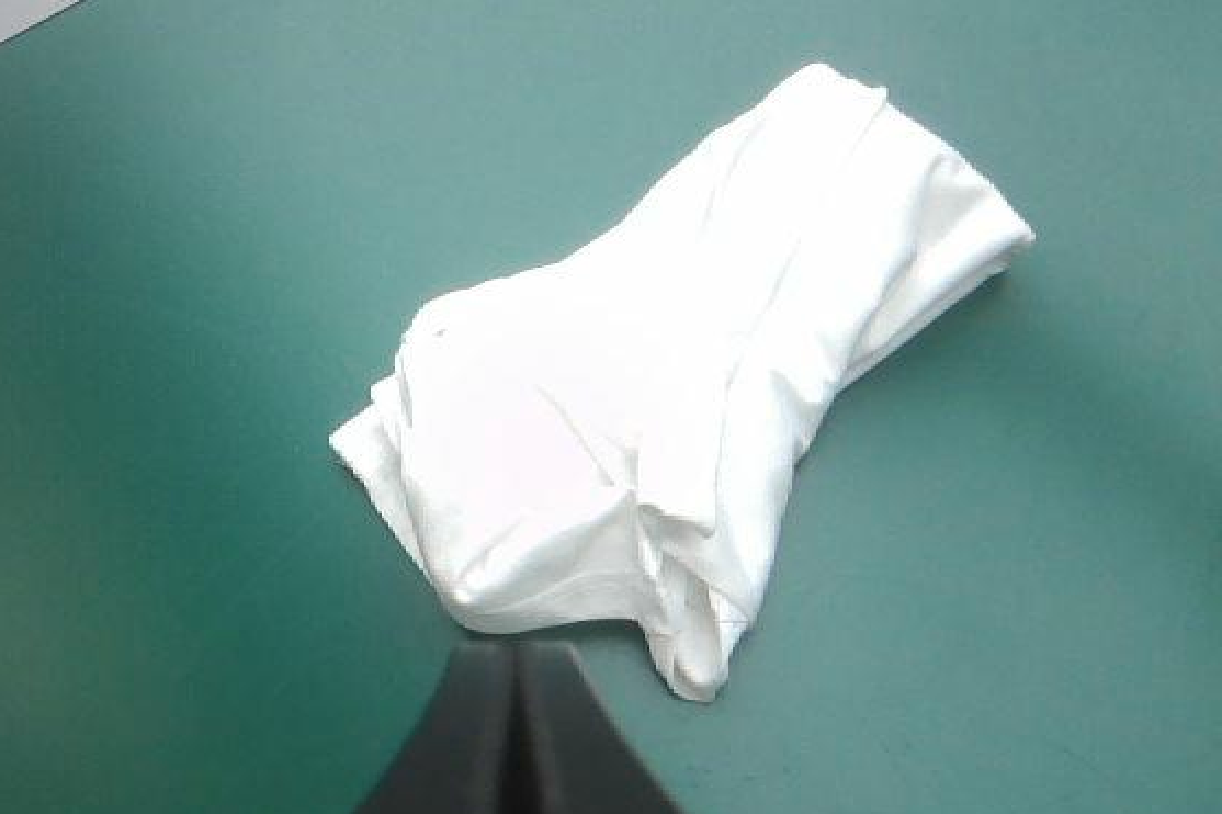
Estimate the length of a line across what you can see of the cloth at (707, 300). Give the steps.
Physical size ~ 28.8 cm
Opposite edges: (478, 629), (858, 84)
Size in the image = sqrt((858 - 478)**2 + (629 - 84)**2) = 664 px
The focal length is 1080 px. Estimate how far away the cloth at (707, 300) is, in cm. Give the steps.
Distance = focal length * physical size / size in the image = 1080 * 28.8 / 664 = 46.8 cm
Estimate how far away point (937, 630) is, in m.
0.41
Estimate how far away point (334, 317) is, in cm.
49.9
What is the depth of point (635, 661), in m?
0.42
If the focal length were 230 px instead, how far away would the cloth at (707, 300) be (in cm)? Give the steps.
Distance = focal length * physical size / size in the image = 230 * 28.8 / 664 = 10.0 cm
